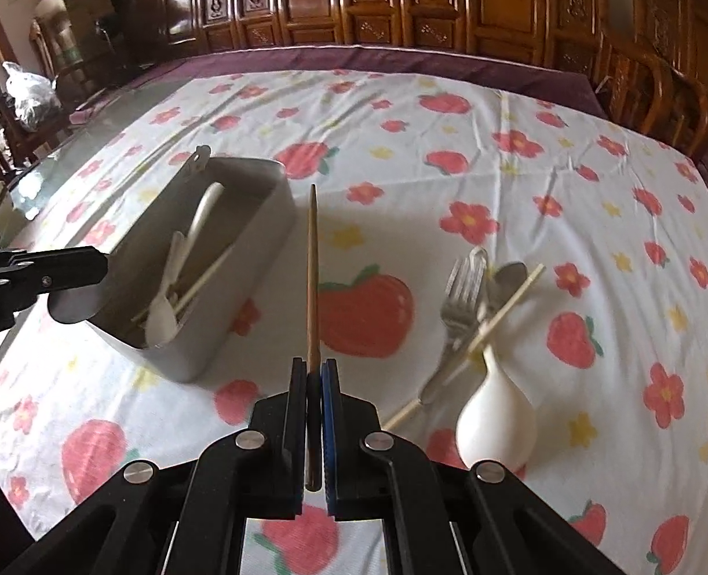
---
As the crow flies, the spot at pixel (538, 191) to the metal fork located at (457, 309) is 0.187 m.
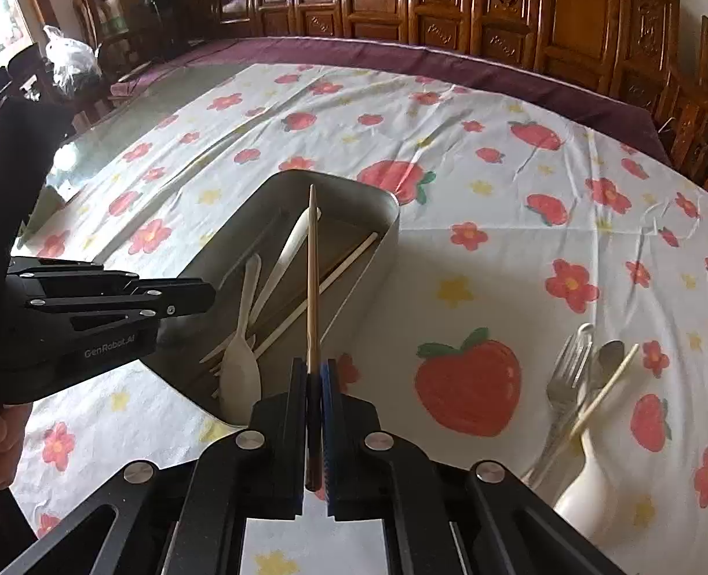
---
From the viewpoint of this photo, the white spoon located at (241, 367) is 0.232 m away.
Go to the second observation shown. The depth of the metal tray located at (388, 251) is 0.269 m.
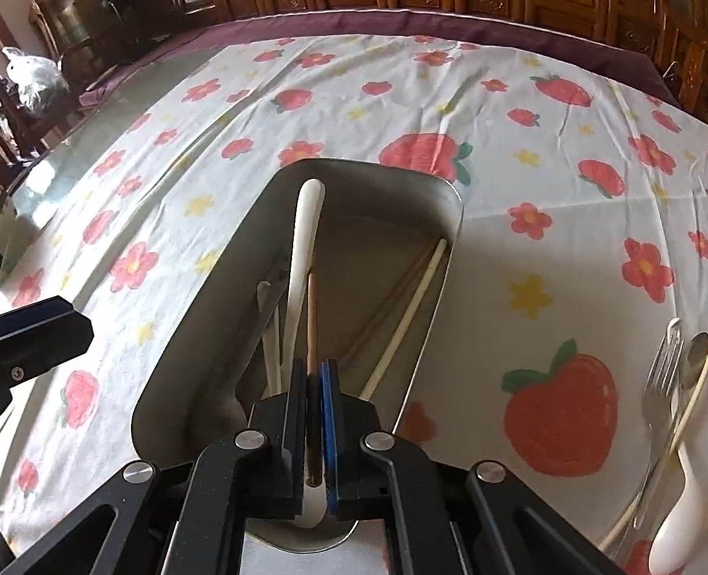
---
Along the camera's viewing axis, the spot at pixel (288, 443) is 0.080 m out.
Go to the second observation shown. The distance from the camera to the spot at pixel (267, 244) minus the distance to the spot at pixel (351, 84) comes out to -0.219 m.
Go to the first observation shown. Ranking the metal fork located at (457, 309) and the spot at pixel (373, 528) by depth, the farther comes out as the metal fork located at (457, 309).
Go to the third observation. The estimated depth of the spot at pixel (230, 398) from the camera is 0.201 m.
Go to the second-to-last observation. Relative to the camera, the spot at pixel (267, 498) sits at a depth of 0.065 m.
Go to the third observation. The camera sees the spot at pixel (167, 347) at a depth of 0.163 m.
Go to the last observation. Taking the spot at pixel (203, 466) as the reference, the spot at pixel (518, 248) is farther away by 0.167 m.
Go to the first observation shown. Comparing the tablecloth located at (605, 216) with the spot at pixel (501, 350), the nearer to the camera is the spot at pixel (501, 350).
